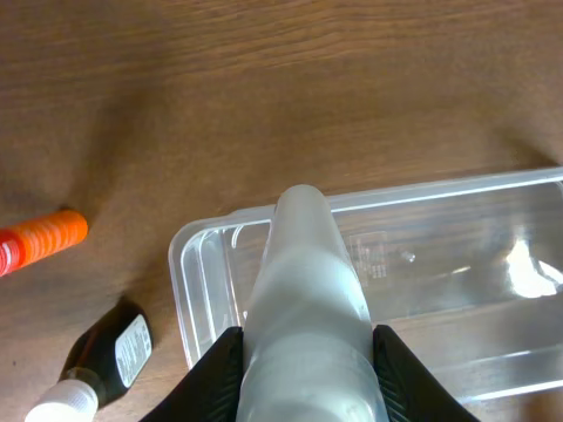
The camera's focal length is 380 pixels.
**Point [244, 229] closer than 18 in to the lens?
(A) Yes
(B) No**
A

**What's the range from the camera to point [535, 340]?
(A) 28 in
(B) 19 in
(C) 8 in
(D) 13 in**
D

**Please tell me the depth of point [504, 81] as seen from the camera.
(A) 33 in
(B) 19 in
(C) 11 in**
C

**depth from camera for point [117, 317]
(A) 22 in
(B) 12 in
(C) 6 in**
B

**From this vantage point, how far off is point [242, 293]?
(A) 8 in
(B) 12 in
(C) 5 in**
B

**Is the separation between point [483, 56] and the camera under 8 in?
(A) Yes
(B) No**
B

